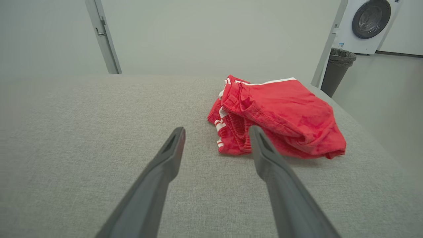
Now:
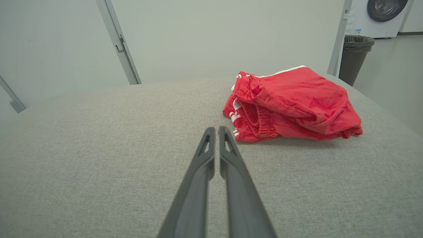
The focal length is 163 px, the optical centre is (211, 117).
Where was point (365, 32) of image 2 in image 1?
[348, 46]
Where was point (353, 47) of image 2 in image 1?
[336, 61]
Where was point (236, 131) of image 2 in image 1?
[220, 142]
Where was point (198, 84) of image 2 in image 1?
[183, 82]
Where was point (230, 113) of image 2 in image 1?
[216, 121]
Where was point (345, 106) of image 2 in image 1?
[332, 127]
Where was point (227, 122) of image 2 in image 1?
[212, 129]
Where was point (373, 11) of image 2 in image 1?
[357, 27]
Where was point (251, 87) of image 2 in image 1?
[241, 97]
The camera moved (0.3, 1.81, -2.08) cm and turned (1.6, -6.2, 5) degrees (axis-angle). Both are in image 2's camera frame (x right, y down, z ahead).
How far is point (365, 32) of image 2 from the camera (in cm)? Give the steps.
Match in image 1: (348, 46)
Lens distortion: too large to triangulate
Depth ≈ 203.0 cm
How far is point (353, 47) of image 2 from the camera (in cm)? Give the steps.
Match in image 1: (336, 61)
Lens distortion: too large to triangulate
Depth ≈ 92.3 cm
